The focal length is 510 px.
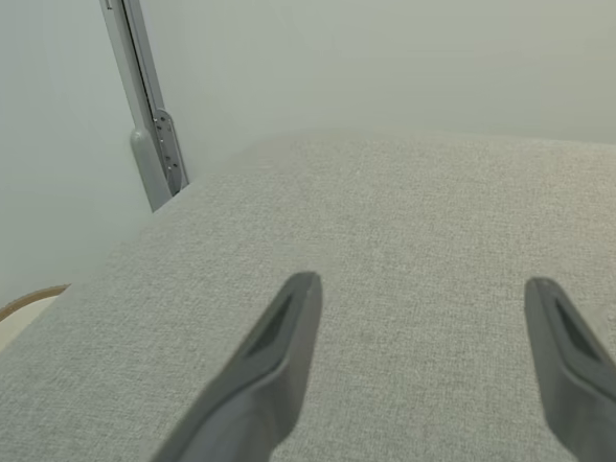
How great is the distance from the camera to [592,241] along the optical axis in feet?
1.016

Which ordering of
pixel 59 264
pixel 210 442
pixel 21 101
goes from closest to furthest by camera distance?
pixel 210 442 < pixel 21 101 < pixel 59 264

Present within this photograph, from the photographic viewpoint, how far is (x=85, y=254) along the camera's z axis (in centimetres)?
83.9

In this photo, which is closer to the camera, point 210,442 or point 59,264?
point 210,442

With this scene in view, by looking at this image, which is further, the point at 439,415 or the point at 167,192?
the point at 167,192

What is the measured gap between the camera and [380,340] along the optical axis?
0.875ft

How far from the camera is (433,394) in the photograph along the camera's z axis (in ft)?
0.767

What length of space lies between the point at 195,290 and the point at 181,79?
755mm

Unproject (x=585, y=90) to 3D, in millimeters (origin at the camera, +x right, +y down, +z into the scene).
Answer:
(436, -226, 763)

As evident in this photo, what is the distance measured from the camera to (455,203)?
0.374 meters

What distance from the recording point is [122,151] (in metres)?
0.908

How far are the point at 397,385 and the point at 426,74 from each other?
0.702m

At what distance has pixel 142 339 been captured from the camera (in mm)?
300

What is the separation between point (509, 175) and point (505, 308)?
0.173 m

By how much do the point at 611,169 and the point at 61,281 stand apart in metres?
0.730

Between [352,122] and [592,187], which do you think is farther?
[352,122]

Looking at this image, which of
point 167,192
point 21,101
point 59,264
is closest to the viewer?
point 21,101

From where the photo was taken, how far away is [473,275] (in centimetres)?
29.9

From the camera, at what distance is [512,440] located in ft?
0.684

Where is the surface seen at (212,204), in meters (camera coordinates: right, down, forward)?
(-0.075, -0.021, 0.439)

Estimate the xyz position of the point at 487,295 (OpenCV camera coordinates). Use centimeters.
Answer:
(10.3, 3.7, 28.2)

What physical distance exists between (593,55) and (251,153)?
55.9cm

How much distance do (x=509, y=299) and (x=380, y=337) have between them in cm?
7.9
